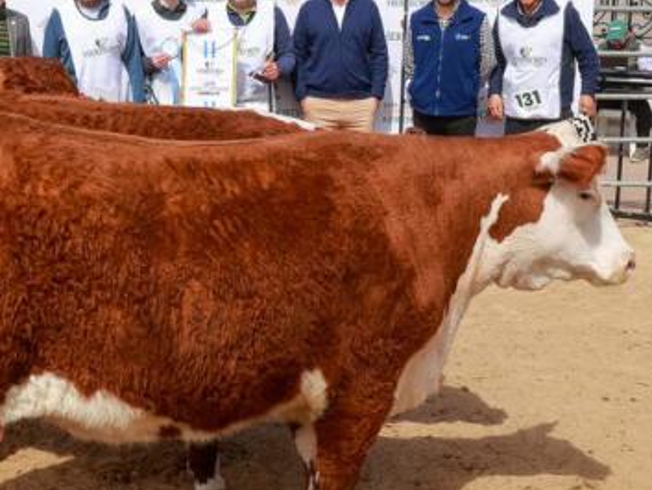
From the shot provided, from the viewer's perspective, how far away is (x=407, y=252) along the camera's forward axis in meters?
4.81

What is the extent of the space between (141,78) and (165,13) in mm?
535

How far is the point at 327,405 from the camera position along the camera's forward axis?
15.8ft

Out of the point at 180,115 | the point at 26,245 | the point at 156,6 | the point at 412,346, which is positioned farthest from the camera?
the point at 156,6

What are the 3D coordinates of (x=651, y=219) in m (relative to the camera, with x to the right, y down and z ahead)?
(2.63, -0.21, 11.52)

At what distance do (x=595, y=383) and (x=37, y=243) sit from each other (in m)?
4.00

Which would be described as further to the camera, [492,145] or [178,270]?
[492,145]

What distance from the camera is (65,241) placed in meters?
4.15

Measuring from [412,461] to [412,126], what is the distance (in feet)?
15.0

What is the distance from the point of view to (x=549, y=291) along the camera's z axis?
9.23 metres

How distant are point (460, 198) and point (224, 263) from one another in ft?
3.51

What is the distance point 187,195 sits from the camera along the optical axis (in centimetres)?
439

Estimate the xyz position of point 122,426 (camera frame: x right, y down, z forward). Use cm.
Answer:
(-65, 58, 440)

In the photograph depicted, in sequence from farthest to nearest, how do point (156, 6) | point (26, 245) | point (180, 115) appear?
point (156, 6), point (180, 115), point (26, 245)

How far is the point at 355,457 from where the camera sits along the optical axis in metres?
4.91

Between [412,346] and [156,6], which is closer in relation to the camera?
[412,346]

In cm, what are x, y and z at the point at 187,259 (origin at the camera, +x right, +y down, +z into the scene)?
(-44, 5, 432)

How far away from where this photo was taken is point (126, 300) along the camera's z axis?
167 inches

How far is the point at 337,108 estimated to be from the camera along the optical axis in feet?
31.6

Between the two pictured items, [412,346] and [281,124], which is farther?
[281,124]

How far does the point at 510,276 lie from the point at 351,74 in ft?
14.5

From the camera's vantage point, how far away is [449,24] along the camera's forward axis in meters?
9.51

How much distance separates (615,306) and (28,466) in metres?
4.32
